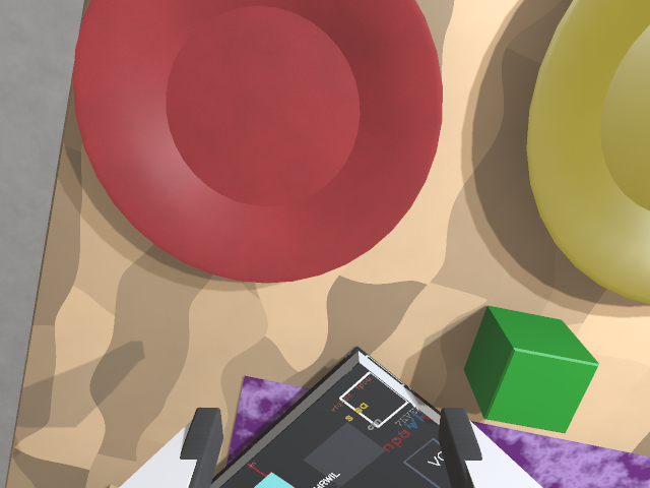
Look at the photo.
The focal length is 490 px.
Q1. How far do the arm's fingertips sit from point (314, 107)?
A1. 0.153 m

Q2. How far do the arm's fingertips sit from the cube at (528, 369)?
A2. 0.150 m

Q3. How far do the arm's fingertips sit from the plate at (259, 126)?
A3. 0.154 m

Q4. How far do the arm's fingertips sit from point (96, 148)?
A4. 0.171 m

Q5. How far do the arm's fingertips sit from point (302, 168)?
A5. 0.145 m

